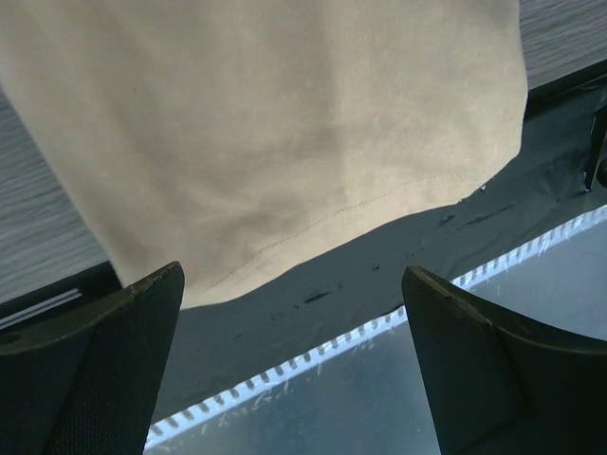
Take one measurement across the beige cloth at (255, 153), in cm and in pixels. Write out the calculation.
True size ≈ 21.7 cm
Endpoints: (44, 153), (516, 153)
Apparent size = 516 − 44 = 472 px
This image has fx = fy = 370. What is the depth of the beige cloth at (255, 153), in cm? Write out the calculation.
Distance = focal length × true size ÷ apparent size = 370 × 21.7 ÷ 472 = 17.0 cm
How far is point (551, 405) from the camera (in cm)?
6.5
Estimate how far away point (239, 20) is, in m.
0.142
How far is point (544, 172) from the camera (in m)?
0.257
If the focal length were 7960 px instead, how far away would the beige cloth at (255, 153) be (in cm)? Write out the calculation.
Distance = focal length × true size ÷ apparent size = 7960 × 21.7 ÷ 472 = 366.0 cm
